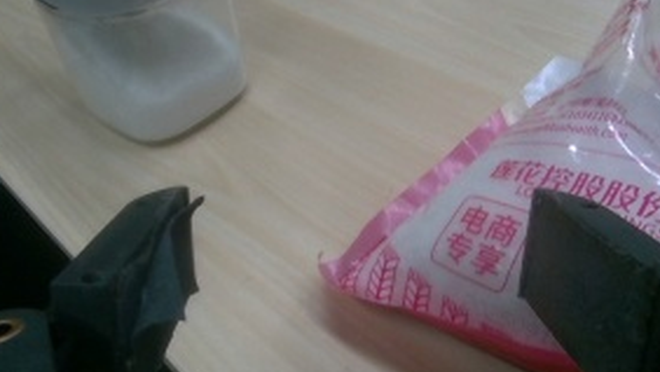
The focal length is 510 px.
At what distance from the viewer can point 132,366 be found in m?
0.068

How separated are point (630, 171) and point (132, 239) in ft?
0.423

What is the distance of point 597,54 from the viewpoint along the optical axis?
0.585ft

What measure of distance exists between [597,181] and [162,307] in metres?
0.118

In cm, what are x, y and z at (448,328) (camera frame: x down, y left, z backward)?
(4.4, -3.6, -15.9)

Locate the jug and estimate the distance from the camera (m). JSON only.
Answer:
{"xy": [132, 8], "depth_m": 0.187}

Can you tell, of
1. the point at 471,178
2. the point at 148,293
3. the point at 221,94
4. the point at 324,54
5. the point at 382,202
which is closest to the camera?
the point at 148,293

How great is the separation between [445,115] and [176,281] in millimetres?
187

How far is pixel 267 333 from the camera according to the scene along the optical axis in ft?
0.566

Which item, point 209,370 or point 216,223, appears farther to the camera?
point 216,223

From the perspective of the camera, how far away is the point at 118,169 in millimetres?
230

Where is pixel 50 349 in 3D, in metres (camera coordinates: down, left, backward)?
(0.020, 0.034, -0.060)

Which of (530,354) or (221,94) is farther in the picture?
(221,94)

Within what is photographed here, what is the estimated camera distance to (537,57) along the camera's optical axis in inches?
10.83

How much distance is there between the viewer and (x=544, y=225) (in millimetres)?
93

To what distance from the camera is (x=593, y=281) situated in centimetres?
8.0

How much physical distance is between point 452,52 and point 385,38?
0.130 ft

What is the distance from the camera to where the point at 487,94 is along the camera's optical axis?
256mm
